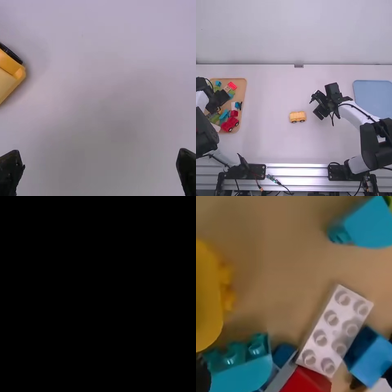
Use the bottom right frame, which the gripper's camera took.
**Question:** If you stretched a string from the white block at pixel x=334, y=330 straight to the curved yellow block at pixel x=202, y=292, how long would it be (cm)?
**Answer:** 9.1

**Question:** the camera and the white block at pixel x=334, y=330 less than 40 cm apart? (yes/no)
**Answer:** yes

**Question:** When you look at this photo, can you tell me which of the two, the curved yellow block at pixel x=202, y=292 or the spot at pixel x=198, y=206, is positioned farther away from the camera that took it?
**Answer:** spot at pixel x=198, y=206

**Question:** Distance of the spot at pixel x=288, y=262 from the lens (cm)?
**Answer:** 16.8

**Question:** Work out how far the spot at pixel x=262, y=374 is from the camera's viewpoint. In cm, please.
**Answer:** 14.8

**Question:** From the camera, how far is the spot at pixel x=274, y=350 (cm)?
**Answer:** 17.8

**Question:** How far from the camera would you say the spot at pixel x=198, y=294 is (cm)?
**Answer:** 13.3

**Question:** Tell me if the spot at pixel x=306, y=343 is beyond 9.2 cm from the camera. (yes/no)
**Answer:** yes

